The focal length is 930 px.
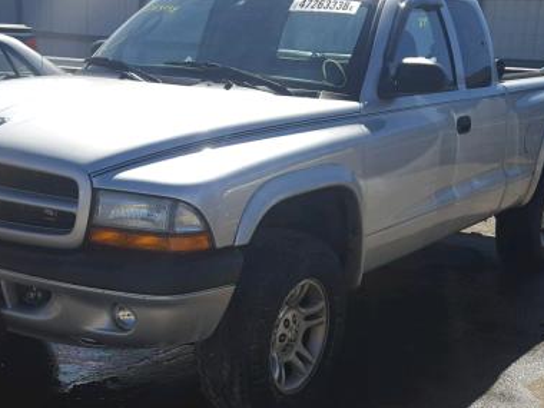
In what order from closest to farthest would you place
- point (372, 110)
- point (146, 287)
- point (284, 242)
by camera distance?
1. point (146, 287)
2. point (284, 242)
3. point (372, 110)

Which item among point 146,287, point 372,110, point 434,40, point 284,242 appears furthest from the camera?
point 434,40

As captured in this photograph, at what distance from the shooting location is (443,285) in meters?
6.48

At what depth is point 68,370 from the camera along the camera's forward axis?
4517 mm

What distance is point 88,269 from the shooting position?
318 centimetres

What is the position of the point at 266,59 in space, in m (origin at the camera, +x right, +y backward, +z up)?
(-0.03, -4.60, 0.71)

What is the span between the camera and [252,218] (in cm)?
345

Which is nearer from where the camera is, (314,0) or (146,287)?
(146,287)

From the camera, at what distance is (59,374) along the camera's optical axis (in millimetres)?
4448

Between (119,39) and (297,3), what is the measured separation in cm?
106

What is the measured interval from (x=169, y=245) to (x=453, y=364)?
227cm

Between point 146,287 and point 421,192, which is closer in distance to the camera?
point 146,287

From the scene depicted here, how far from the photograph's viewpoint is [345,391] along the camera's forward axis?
447 centimetres

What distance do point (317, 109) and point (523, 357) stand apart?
1996 millimetres

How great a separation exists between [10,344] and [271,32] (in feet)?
6.83

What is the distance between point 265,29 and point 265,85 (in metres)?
0.48

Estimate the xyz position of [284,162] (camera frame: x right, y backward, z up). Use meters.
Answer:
(0.05, -3.68, 0.16)

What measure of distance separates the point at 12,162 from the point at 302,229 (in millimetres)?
1381

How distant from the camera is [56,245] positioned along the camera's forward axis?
10.8 ft

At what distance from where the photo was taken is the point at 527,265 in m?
6.95

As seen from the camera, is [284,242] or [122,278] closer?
[122,278]

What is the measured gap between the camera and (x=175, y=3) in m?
5.20

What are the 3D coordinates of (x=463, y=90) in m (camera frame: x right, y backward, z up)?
(1.09, -5.43, 0.65)
